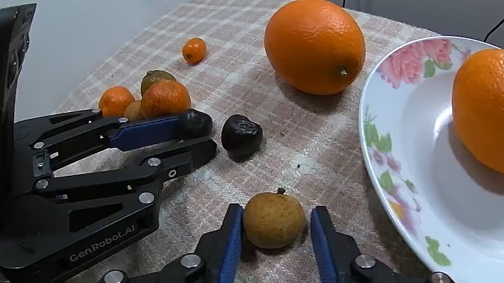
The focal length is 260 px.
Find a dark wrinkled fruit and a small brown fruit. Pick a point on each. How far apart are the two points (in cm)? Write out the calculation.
Dark wrinkled fruit: at (241, 135), depth ≈ 14.8 cm
Small brown fruit: at (273, 218), depth ≈ 10.7 cm
Difference in the image plane ≈ 4.2 cm
Depth difference = 14.8 - 10.7 = 4.1 cm
Total distance = sqrt(difference in the image plane^2 + depth difference^2) = sqrt(4.2^2 + 4.1^2) = 5.9 cm
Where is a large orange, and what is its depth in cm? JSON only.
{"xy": [315, 43], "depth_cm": 13.7}
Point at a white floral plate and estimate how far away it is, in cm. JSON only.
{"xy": [449, 209], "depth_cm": 10.7}
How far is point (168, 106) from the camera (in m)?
0.17
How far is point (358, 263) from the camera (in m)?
0.07
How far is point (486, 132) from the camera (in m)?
0.09
